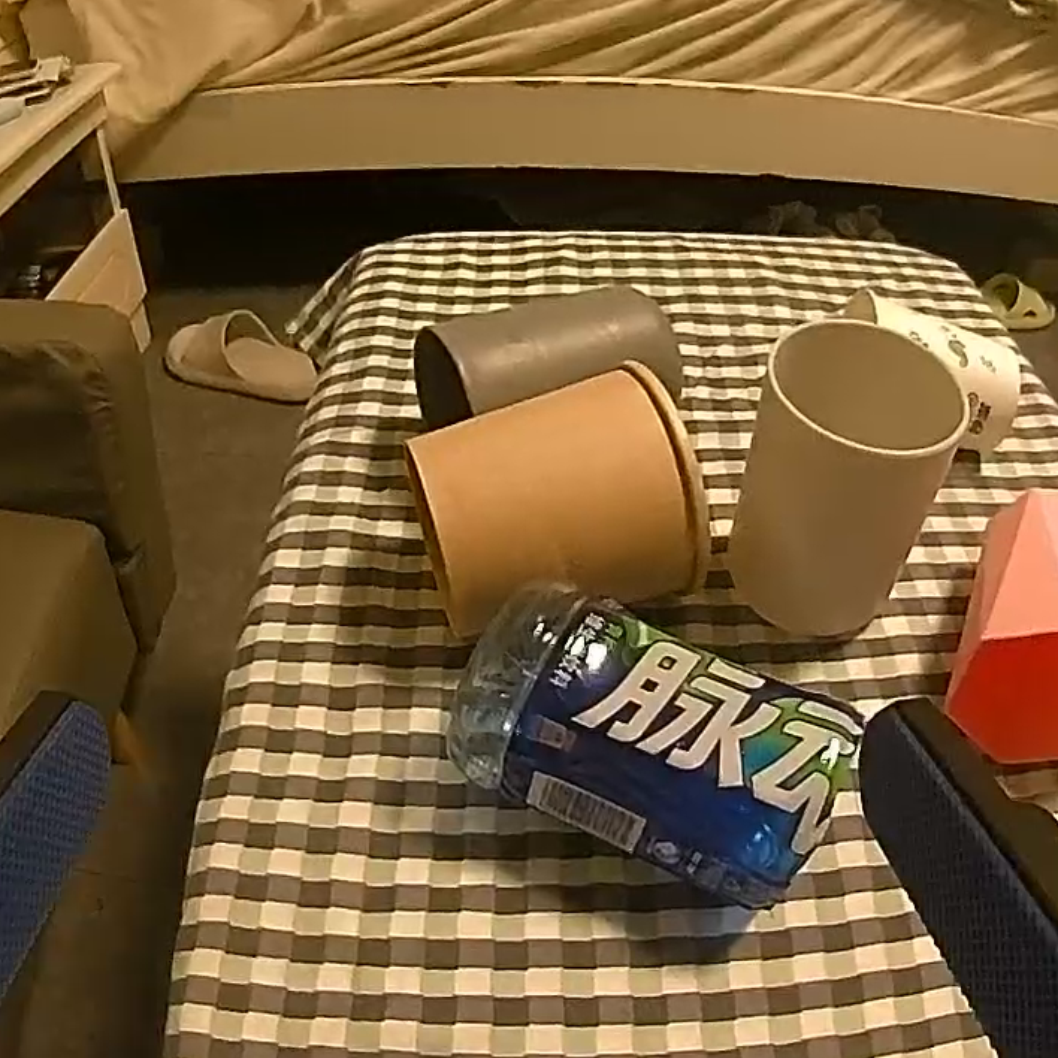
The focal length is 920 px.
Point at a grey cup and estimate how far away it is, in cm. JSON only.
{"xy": [547, 354], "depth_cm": 36.4}
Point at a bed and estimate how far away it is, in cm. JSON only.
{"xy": [592, 18], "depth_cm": 117.1}
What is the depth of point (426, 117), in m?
1.253
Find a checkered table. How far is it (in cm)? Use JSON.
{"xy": [428, 1036], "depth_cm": 22.0}
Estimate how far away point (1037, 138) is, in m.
1.184
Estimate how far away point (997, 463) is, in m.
0.400
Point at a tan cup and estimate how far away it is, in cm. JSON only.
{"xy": [562, 489], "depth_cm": 29.5}
